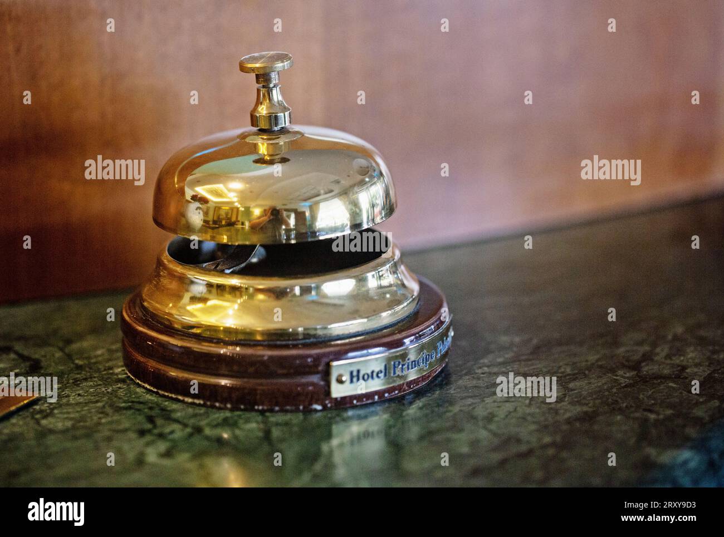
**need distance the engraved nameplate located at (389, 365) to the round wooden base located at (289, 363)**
3.4 centimetres

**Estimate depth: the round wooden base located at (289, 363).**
38.9 centimetres

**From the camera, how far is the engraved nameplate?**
40.1 centimetres

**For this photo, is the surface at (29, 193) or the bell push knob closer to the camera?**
the bell push knob

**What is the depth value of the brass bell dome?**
39.6 centimetres

